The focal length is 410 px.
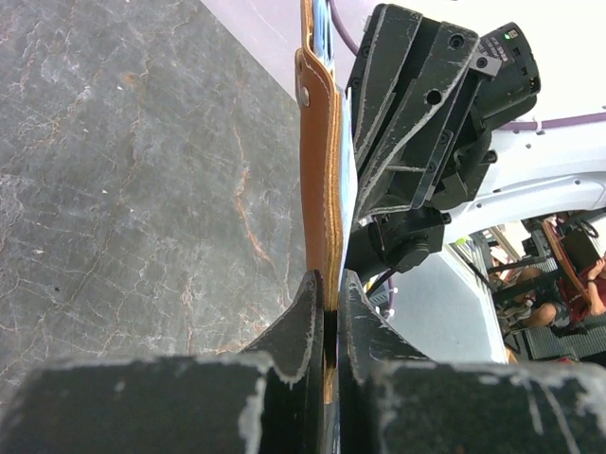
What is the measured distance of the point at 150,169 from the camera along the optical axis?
0.377 m

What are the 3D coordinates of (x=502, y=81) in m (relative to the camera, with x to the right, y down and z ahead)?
(0.140, -0.102, 0.276)

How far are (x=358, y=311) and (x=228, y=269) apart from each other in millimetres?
301

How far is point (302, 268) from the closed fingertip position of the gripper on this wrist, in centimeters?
32.5

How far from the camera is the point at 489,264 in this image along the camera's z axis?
114.2 centimetres

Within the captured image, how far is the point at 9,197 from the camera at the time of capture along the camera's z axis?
279 mm

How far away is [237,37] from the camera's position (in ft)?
2.081

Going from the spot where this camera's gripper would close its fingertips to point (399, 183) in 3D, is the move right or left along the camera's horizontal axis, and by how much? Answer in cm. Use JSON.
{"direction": "right", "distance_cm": 4.5}

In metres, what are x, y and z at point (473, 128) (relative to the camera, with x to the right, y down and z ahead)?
(0.134, -0.077, 0.309)

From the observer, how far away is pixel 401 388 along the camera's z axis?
0.032 m

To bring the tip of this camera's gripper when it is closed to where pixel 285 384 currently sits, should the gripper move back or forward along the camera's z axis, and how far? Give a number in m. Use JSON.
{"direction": "back", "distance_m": 0.107}

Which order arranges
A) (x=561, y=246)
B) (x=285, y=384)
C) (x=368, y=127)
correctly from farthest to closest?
(x=561, y=246), (x=368, y=127), (x=285, y=384)

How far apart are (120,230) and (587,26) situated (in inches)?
27.22

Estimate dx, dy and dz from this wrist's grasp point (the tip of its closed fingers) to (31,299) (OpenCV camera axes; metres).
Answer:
(-0.174, 0.025, 0.111)

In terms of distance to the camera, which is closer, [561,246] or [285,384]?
[285,384]

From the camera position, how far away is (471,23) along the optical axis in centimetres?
59.3

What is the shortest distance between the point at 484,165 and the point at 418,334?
1.129ft

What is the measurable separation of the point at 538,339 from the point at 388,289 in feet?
11.850

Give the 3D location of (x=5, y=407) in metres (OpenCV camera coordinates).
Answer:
(-0.155, 0.095, 0.227)

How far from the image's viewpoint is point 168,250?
34.9cm

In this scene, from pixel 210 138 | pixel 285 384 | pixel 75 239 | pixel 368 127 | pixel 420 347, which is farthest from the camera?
pixel 420 347

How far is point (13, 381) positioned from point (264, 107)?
44.8cm

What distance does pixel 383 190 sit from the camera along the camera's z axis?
0.228 m

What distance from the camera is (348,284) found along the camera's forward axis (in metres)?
0.123

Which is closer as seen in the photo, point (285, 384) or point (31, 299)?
point (285, 384)

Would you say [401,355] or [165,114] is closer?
[401,355]

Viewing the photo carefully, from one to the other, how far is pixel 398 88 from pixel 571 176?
29.9 cm
